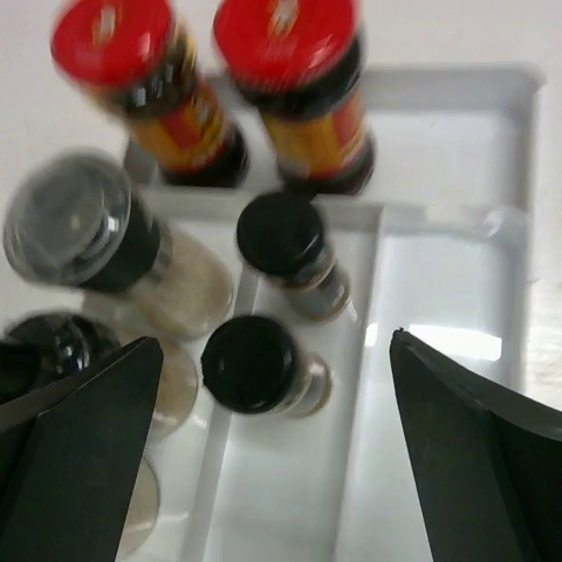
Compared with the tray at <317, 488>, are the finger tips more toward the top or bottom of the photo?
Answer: The finger tips are closer to the top edge than the tray at <317, 488>.
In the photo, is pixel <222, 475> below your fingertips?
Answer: Yes.
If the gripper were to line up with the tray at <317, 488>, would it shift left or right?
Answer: It's right for the tray.
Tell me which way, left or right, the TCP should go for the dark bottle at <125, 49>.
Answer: I'm going with left.
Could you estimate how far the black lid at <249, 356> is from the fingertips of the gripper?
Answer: It measures 4.0 centimetres.
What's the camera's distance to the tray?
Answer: I'd say 26.6 centimetres.
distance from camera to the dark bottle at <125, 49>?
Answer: The camera is 21.5 centimetres from the dark bottle at <125, 49>.
